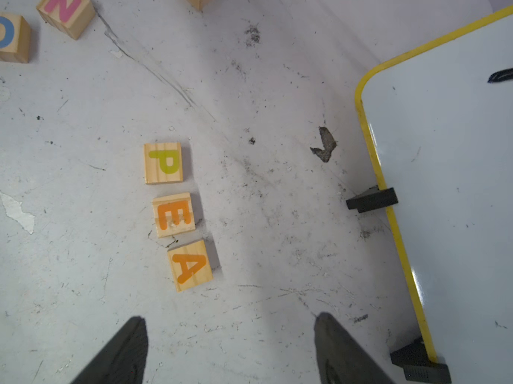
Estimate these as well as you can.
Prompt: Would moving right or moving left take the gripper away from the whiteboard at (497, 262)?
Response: left

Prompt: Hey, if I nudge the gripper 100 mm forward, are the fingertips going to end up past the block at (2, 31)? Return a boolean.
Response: false

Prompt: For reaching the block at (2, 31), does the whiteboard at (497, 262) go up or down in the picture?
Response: up

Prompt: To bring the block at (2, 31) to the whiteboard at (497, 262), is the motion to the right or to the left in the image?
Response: right

